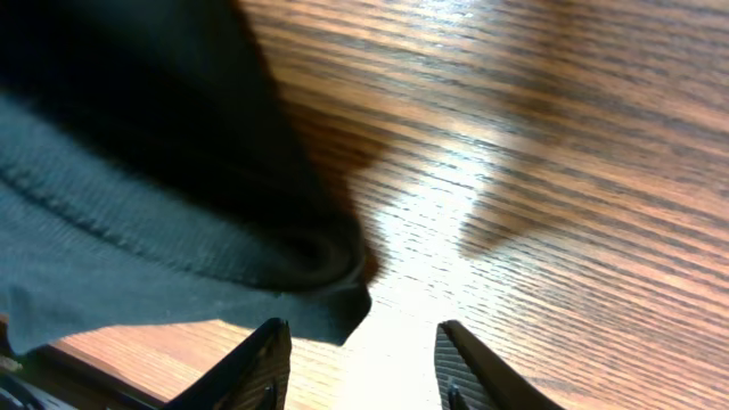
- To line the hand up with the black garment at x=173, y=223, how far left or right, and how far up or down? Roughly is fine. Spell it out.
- left six centimetres and up two centimetres
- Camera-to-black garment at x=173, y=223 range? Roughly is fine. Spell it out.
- eleven centimetres
